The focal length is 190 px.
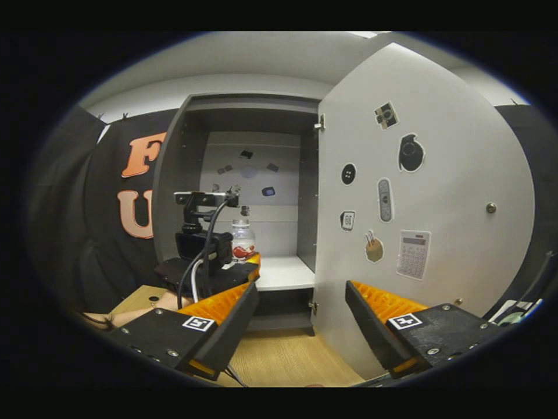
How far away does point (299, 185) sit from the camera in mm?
744

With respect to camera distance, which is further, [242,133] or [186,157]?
[242,133]

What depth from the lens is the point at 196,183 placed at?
639 millimetres

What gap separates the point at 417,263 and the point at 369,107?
249 millimetres

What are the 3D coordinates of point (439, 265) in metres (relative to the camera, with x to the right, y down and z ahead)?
(0.137, 0.054, 0.109)

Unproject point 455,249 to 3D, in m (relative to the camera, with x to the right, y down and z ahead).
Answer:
(0.139, 0.035, 0.094)

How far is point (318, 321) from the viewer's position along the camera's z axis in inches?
17.21

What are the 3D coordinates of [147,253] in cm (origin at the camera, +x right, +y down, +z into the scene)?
(-77.9, 27.9, 86.3)

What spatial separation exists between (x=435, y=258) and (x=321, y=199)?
32.9 cm

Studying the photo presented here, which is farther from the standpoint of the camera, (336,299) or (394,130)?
(336,299)

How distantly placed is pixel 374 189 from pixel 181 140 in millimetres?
477

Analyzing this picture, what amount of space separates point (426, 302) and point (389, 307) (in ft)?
0.26

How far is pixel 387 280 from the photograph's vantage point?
0.18m

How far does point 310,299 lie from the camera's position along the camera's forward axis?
1.660 feet

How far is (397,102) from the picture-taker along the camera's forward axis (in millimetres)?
154

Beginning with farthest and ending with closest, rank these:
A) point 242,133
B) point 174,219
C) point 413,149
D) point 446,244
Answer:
1. point 242,133
2. point 174,219
3. point 413,149
4. point 446,244

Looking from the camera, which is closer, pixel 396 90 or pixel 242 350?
pixel 396 90

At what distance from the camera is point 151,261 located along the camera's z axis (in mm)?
865

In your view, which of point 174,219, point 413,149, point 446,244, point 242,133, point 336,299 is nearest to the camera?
point 446,244

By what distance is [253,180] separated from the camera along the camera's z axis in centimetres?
74.2

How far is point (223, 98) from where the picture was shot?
0.44m

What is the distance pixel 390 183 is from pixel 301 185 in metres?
0.52

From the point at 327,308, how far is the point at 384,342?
1.245 feet
